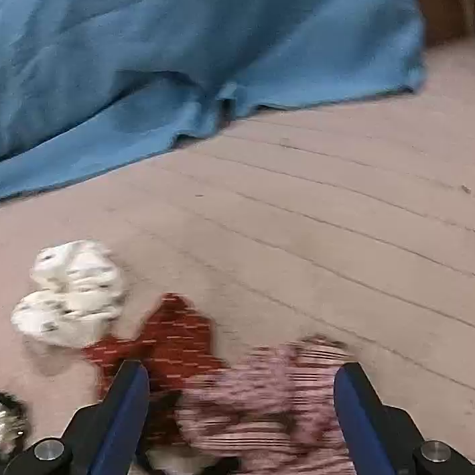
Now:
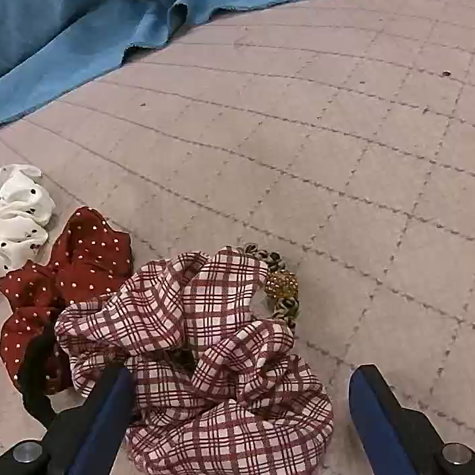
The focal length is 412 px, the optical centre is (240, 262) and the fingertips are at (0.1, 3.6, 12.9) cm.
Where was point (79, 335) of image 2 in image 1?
[208, 401]
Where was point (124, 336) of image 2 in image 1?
[248, 403]
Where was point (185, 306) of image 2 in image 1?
[293, 383]
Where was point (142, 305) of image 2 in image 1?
[261, 381]
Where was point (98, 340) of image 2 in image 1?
[223, 405]
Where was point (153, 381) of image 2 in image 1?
[254, 430]
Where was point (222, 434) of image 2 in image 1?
[318, 473]
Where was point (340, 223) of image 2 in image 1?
[384, 317]
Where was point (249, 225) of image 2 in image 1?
[311, 316]
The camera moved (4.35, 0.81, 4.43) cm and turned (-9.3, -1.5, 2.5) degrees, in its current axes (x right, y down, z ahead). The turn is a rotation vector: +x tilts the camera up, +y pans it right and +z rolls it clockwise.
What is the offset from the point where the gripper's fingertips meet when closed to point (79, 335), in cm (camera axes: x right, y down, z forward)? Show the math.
In image 1: (208, 401)
Lens distortion: significant, but it mostly cancels in the depth
With the camera's turn undone = (208, 401) rotated by (9.3, 1.5, -2.5) degrees = (224, 331)
Shift in x = 224 − 79 = 145 px
Pixels from centre = 224 − 240 = -16 px
Depth = (focal length × move right − pixels from centre × move ahead) ÷ shift = (412 × 4.35 − (-16) × 4.43) ÷ 145 = (1792.2 − (-70.88)) ÷ 145 = 1863.08 ÷ 145 = 12.8 cm
Right of the camera ≈ -5.4 cm
Down from the camera ≈ 2.4 cm
Offset = (right, down, depth) − fingertips = (-5.4, 2.4, 12.8) − (0.1, 3.6, 12.9) = (-5.5, -1.2, -0.1) cm
Between the fingers? no
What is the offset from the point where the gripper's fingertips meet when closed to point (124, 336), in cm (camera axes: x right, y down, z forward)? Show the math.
In image 1: (248, 403)
Lens distortion: small
With the camera's turn undone = (248, 403) rotated by (9.3, 1.5, -2.5) degrees = (263, 331)
Shift in x = 263 − 124 = 139 px
Pixels from centre = 263 − 240 = 23 px
Depth = (focal length × move right − pixels from centre × move ahead) ÷ shift = (412 × 4.35 − 23 × 4.43) ÷ 139 = (1792.2 − 101.89) ÷ 139 = 1690.31 ÷ 139 = 12.2 cm
Right of the camera ≈ -3.6 cm
Down from the camera ≈ 2.3 cm
Offset = (right, down, depth) − fingertips = (-3.6, 2.3, 12.2) − (0.1, 3.6, 12.9) = (-3.7, -1.3, -0.7) cm
Between the fingers? maybe
